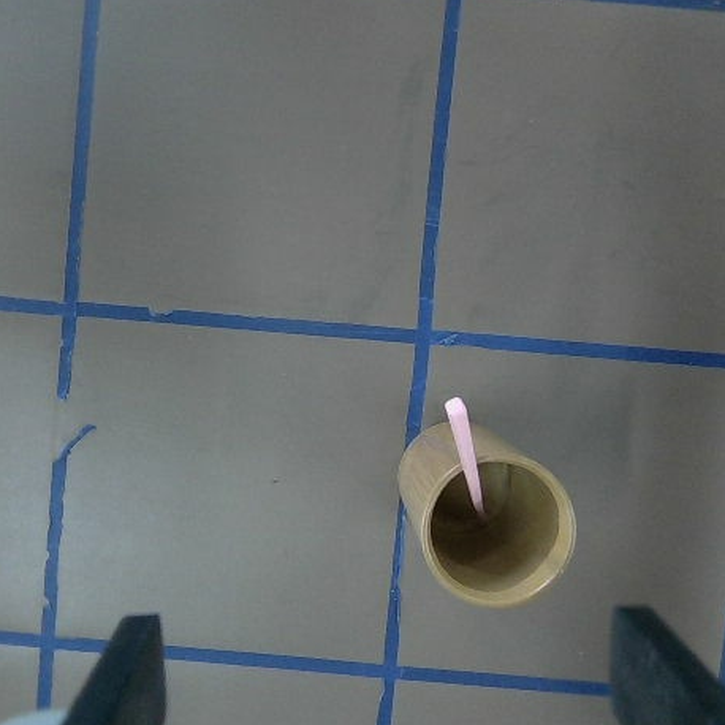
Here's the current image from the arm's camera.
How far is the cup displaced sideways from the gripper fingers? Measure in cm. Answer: right by 8.5 cm
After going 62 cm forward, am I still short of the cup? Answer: no
